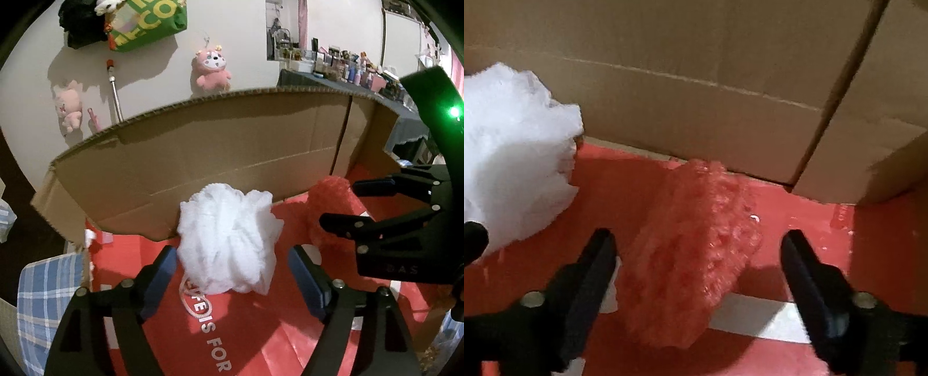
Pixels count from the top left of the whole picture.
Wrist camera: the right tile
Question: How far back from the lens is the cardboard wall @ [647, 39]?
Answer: Somewhere near 126 mm.

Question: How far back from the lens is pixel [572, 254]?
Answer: Somewhere near 166 mm.

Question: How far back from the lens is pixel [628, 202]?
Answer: Somewhere near 180 mm.

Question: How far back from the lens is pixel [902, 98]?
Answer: Somewhere near 112 mm.

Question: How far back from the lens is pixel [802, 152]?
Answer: Somewhere near 162 mm.

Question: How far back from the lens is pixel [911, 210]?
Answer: Somewhere near 147 mm.

